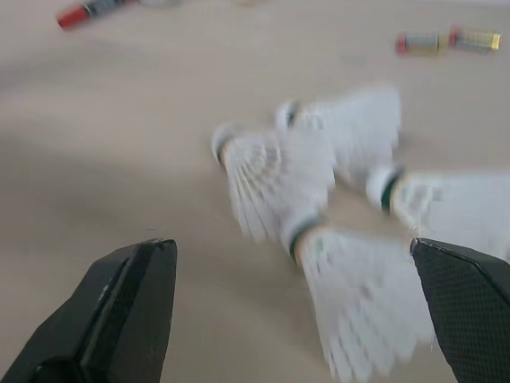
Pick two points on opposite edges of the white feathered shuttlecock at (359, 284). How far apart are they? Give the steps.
Real size ≈ 6.7 cm
Opposite edges: (339, 230), (391, 368)
Apparent size = √((391 − 339)² + (368 − 230)²) = 147 px
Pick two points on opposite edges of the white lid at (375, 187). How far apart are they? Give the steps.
Real size ≈ 2.1 cm
Opposite edges: (369, 200), (387, 165)
Apparent size = √((387 − 369)² + (200 − 165)²) = 39 px
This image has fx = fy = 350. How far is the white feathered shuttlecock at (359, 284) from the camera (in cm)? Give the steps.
Distance from the camera = focal length × real size ÷ apparent size = 350 × 6.7 ÷ 147 = 16.0 cm
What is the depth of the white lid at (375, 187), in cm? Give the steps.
Distance from the camera = focal length × real size ÷ apparent size = 350 × 2.1 ÷ 39 = 18.8 cm
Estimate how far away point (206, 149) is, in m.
0.232
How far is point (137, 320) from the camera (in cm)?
6.6
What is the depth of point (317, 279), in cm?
16.2
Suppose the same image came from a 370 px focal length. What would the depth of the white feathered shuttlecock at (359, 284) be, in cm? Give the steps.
Distance from the camera = focal length × real size ÷ apparent size = 370 × 6.7 ÷ 147 = 16.9 cm
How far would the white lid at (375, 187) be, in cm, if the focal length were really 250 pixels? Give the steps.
Distance from the camera = focal length × real size ÷ apparent size = 250 × 2.1 ÷ 39 = 13.5 cm
